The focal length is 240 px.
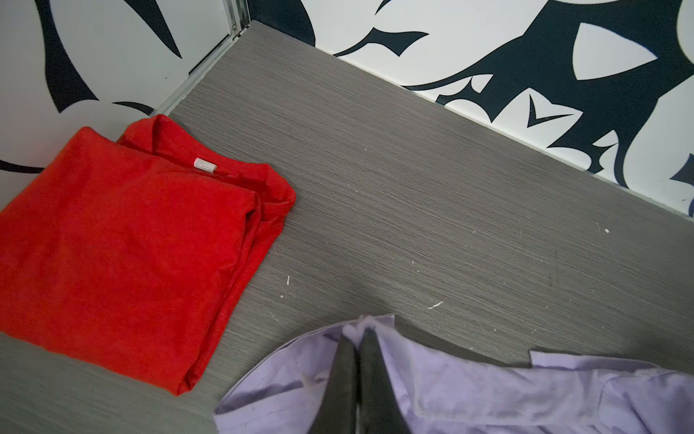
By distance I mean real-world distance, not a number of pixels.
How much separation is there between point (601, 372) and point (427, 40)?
51.3 cm

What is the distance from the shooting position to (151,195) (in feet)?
0.85

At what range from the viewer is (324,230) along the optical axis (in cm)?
31.9

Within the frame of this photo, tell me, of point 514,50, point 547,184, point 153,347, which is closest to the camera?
point 153,347

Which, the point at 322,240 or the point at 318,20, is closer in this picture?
the point at 322,240

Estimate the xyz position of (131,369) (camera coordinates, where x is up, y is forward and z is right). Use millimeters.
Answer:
(-133, 214, -198)

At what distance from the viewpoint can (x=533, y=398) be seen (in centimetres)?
27.9

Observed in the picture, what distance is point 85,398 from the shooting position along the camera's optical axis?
216mm

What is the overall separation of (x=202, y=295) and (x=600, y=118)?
0.65 m

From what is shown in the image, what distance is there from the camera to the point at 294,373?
23.7 cm

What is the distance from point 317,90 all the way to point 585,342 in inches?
20.79

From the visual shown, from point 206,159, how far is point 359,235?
22.4 cm

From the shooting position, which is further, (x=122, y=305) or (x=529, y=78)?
(x=529, y=78)

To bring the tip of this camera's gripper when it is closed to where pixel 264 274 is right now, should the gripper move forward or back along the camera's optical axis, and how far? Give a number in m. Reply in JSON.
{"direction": "forward", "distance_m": 0.190}

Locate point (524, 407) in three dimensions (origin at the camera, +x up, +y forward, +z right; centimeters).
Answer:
(-21.0, 27.2, 18.9)

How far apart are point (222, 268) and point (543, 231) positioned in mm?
465

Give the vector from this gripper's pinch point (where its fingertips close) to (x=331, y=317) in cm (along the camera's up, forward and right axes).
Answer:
(-6.8, 18.7, -2.7)

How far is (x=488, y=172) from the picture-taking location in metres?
0.42

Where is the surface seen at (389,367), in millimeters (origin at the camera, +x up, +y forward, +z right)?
(-148, 240, 34)

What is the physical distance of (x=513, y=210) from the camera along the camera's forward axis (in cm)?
39.6

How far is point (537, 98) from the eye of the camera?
1.421ft

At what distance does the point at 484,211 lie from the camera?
0.38 meters

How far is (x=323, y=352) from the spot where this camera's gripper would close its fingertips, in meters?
0.18

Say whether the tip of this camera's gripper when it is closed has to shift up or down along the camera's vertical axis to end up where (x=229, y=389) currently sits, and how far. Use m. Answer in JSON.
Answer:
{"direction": "down", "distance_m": 0.116}

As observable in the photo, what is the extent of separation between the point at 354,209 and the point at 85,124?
1.197 feet

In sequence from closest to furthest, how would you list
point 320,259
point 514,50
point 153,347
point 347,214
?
point 153,347
point 320,259
point 347,214
point 514,50

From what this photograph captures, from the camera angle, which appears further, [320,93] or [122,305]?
[320,93]
